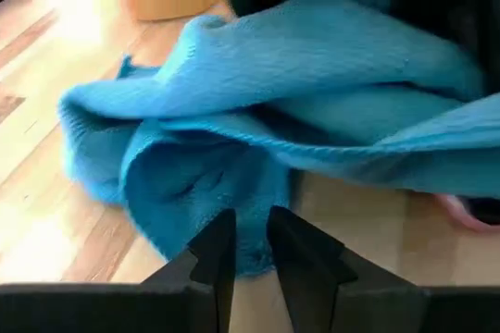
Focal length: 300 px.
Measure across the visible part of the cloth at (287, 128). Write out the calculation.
True span ≈ 15.3 cm
Edge pixels: (84, 184), (481, 75)
Apparent span = sqrt((481 - 84)^2 + (184 - 75)^2) = 412 px
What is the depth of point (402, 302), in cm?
4.0
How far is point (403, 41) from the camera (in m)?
0.095
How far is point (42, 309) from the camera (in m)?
0.034
